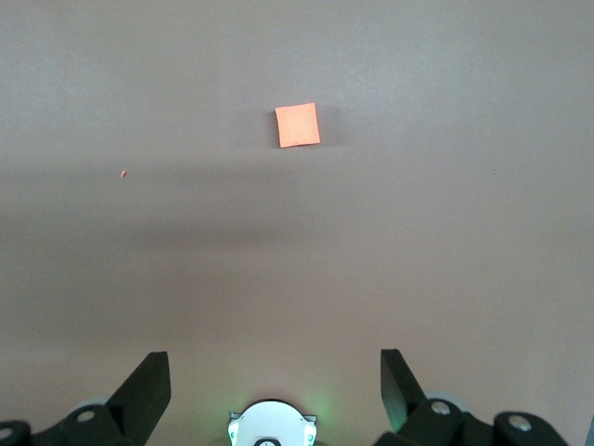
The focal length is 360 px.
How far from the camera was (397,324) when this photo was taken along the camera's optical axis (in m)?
0.71

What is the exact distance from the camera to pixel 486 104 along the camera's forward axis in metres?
0.59

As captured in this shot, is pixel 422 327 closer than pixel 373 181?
No

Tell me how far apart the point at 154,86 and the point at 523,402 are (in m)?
0.95

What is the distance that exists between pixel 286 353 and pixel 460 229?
417mm

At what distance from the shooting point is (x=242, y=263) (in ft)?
2.23

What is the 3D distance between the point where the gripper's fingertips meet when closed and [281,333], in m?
0.58

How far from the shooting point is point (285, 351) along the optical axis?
732mm

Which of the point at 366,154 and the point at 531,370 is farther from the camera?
the point at 531,370

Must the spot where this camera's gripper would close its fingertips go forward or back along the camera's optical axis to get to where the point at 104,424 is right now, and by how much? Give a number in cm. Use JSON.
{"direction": "back", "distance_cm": 6.5}

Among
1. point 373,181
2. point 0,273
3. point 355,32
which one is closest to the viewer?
point 355,32

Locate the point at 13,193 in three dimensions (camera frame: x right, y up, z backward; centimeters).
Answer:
(-52.5, 5.6, -65.3)

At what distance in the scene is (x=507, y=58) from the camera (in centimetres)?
56.8

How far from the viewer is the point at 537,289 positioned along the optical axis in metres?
0.68

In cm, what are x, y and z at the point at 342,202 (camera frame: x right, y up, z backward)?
(7.6, 4.0, -64.2)

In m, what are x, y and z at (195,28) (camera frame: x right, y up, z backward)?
(-0.166, 0.312, -0.567)

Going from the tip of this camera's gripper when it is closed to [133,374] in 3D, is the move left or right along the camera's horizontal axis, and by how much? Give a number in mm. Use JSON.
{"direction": "left", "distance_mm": 49}

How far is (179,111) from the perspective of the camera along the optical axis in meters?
0.60

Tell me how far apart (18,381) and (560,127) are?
3.848ft

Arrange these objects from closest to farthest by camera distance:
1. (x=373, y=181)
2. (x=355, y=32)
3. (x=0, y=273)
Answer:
(x=355, y=32), (x=373, y=181), (x=0, y=273)

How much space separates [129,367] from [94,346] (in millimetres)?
85

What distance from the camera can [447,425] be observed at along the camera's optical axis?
96 mm

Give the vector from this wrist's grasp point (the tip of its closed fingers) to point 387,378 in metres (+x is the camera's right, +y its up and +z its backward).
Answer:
(0.045, 0.000, 0.026)

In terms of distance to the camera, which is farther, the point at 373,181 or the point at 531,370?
the point at 531,370

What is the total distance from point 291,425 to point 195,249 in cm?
40.7

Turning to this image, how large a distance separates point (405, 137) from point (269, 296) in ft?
1.26

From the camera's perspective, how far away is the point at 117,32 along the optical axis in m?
0.57
